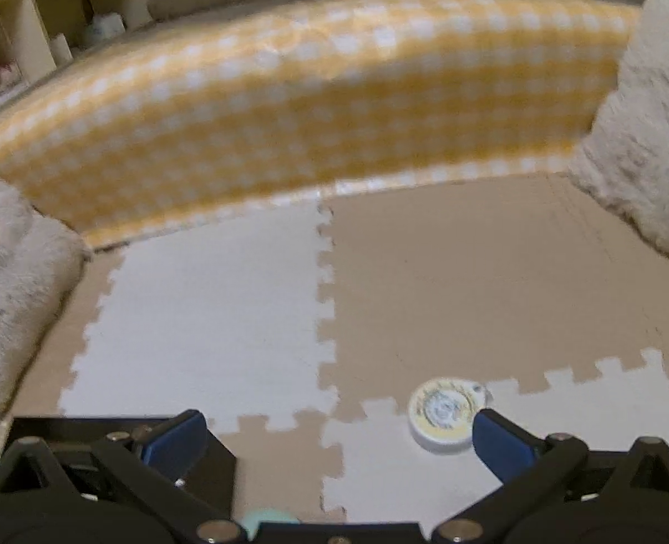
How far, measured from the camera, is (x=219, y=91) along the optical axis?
37.6 centimetres

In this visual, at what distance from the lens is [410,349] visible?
12.50 inches

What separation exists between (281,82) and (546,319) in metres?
0.33

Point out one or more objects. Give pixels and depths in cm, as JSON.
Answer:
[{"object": "foam puzzle-mat floor", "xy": [222, 313], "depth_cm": 39.0}, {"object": "yellow-rimmed lid", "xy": [446, 420], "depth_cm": 24.8}]

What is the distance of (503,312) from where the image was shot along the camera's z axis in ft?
1.06

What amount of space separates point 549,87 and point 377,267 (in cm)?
28.1

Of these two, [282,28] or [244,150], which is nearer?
[282,28]

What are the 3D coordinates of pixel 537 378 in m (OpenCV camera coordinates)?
(0.151, 0.077, 0.273)

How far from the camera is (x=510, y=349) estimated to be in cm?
29.7

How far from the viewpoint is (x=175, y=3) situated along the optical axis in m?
1.16

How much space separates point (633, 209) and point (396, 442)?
0.34 meters

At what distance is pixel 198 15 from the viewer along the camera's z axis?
115.4cm

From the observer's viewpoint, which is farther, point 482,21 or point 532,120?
point 532,120

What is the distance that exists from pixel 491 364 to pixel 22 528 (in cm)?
30.4

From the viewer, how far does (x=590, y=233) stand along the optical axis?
0.37 meters

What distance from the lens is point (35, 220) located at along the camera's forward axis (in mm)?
445

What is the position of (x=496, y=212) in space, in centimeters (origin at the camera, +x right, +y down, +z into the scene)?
(17.5, -6.7, 42.3)

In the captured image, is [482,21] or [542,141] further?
[542,141]
